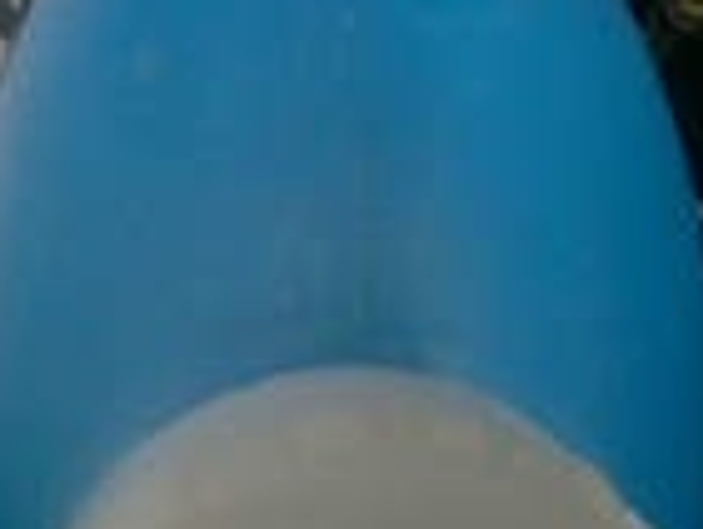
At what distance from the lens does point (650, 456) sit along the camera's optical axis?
0.073 m

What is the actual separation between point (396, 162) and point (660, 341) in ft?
0.072

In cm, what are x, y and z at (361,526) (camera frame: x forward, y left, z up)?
(5.2, 0.0, -1.3)

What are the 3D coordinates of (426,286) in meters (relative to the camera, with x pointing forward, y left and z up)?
(0.065, -0.004, -0.001)

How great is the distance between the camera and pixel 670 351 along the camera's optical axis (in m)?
0.075

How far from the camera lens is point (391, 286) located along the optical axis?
2.55 inches

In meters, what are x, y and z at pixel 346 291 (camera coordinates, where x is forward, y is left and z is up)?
(0.064, 0.001, -0.002)

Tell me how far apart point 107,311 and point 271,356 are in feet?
0.035

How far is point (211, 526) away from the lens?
0.052 meters

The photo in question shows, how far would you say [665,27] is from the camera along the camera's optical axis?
0.144 meters

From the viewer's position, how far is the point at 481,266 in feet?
0.220

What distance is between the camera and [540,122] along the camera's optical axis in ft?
0.234

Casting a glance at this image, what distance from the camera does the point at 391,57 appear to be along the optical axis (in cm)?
6.9

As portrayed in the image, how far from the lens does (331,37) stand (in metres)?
0.068
